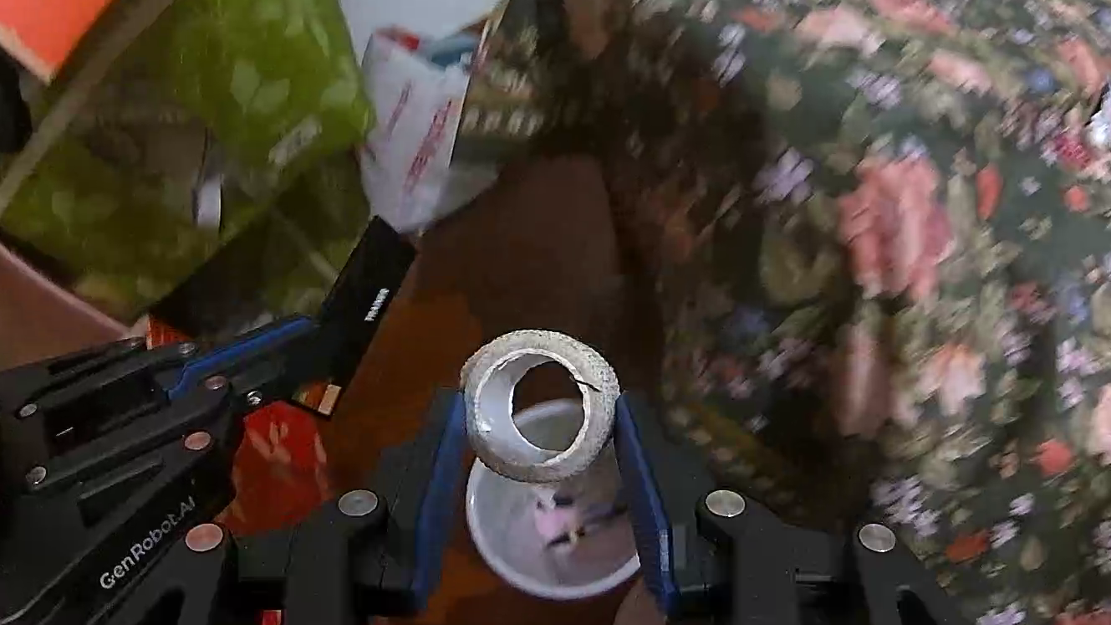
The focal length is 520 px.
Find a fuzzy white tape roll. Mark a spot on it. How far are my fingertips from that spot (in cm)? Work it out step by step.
Where the fingertips would meet: at (536, 421), depth ≈ 12.9 cm
Fuzzy white tape roll: at (490, 376), depth ≈ 13.3 cm
Forward = object depth - fingertip depth = 13.3 - 12.9 = 0.4 cm
Right of the fingertips ≈ -1.2 cm
Down from the fingertips ≈ -1.1 cm
Distance = sqrt(forward^2 + right^2 + down^2) = sqrt(0.4^2 + (-1.2)^2 + (-1.1)^2) = 1.7 cm
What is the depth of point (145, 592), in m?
0.05
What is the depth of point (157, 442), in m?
0.10
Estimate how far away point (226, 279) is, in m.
0.67
